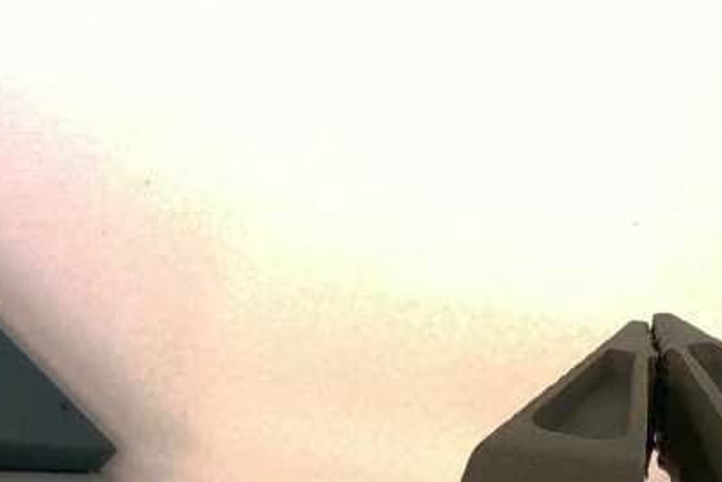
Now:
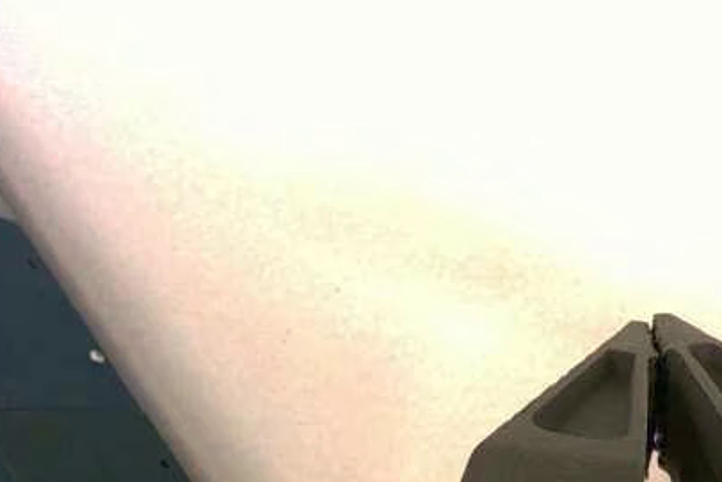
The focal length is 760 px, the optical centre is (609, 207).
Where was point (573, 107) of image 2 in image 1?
[343, 10]
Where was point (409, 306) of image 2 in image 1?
[212, 183]
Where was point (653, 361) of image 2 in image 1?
on the gripper
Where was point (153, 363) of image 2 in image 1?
out of view
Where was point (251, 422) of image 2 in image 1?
[75, 299]
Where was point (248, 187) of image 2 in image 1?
[62, 114]
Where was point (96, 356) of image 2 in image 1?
out of view
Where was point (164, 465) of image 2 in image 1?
out of view
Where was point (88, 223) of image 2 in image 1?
out of view
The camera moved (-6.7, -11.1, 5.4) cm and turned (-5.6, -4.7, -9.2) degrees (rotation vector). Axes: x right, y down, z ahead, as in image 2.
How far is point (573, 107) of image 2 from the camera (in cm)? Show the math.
In image 1: (343, 10)
Lens distortion: small
With the camera's turn undone = (343, 10) rotated by (5.6, 4.7, 9.2) degrees = (444, -102)
Parallax in y = -102 - 107 = -209 px
Pixels from centre = -102 - 207 = -309 px
Depth = (focal length · move down - pixels from centre · move ahead) / parallax = (760 · (-11.1) - (-309) · 5.4) / (-209) = (-8436 - (-1668.6)) / (-209) = -6767.4 / (-209) = 32.4 cm
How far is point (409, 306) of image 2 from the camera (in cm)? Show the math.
In image 1: (212, 183)
Lens distortion: small
With the camera's turn undone = (212, 183) rotated by (5.6, 4.7, 9.2) degrees = (298, 54)
Parallax in y = 54 - 306 = -252 px
Pixels from centre = 54 - 207 = -153 px
Depth = (focal length · move down - pixels from centre · move ahead) / parallax = (760 · (-11.1) - (-153) · 5.4) / (-252) = (-8436 - (-826.2)) / (-252) = -7609.8 / (-252) = 30.2 cm
